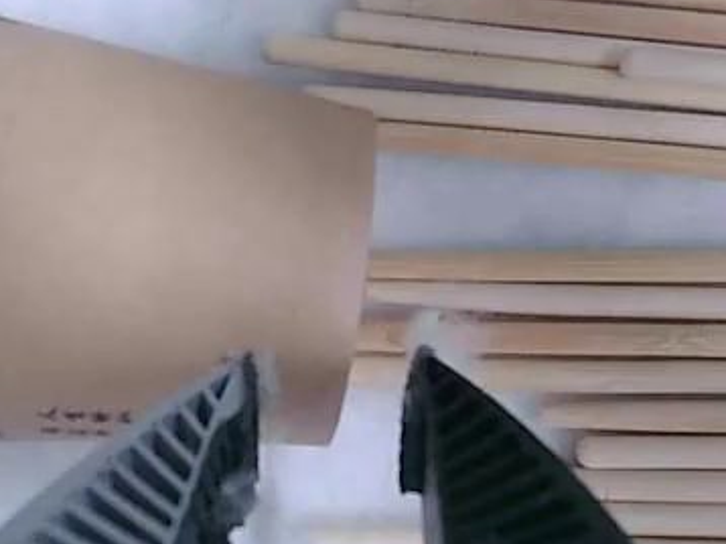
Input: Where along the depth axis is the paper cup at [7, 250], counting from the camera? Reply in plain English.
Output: The paper cup at [7, 250] lies at roughly 129mm from the camera.
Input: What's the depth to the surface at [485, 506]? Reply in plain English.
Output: The camera depth at the surface at [485, 506] is 98mm.
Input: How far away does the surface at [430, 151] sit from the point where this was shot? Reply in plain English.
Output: The estimated depth of the surface at [430, 151] from the camera is 175mm.
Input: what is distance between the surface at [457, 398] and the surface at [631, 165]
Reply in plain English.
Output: The Euclidean distance from the surface at [457, 398] to the surface at [631, 165] measures 75mm.
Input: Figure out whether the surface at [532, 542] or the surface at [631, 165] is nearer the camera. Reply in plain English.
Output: The surface at [631, 165] and the surface at [532, 542] differ in depth, and the closer of them is the surface at [532, 542].
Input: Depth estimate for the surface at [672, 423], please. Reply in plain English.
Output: The surface at [672, 423] is at a depth of 174mm.
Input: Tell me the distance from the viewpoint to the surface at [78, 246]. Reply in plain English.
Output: The distance between the lens and the surface at [78, 246] is 131mm.
